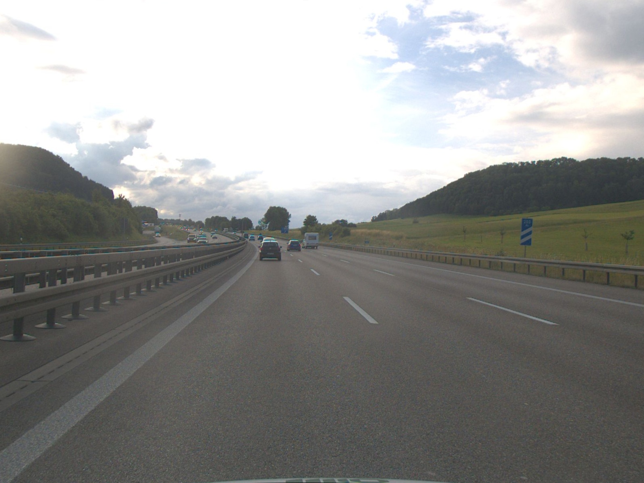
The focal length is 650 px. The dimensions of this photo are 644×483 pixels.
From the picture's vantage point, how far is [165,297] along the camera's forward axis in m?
18.0

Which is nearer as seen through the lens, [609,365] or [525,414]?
[525,414]

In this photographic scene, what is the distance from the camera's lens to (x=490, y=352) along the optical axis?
31.6ft

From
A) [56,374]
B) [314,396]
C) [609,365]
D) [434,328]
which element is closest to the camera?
[314,396]

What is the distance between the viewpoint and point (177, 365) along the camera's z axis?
8324 mm

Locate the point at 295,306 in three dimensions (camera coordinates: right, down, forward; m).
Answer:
(-0.67, 1.55, 16.22)

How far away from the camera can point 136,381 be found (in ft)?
24.1

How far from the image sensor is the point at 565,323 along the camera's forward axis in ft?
43.8

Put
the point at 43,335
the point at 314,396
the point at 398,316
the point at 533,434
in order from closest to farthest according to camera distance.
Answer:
the point at 533,434 → the point at 314,396 → the point at 43,335 → the point at 398,316

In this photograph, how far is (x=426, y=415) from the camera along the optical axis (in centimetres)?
597

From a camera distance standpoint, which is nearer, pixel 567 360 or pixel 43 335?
pixel 567 360

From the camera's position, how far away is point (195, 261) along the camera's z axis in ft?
83.8

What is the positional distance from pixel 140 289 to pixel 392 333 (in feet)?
27.4

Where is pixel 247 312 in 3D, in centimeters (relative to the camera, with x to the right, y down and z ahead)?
(-168, 154, 1472)

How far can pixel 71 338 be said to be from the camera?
10146 millimetres

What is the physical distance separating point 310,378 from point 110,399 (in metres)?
2.31

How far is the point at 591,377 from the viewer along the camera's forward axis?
7.85 m

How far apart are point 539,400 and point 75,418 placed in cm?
450

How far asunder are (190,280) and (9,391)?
19.1 metres

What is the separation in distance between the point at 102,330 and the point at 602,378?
309 inches

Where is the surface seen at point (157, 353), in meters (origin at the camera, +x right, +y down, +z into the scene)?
(-2.31, 1.51, 9.11)

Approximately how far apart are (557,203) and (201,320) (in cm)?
2895

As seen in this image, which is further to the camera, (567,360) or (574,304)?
(574,304)
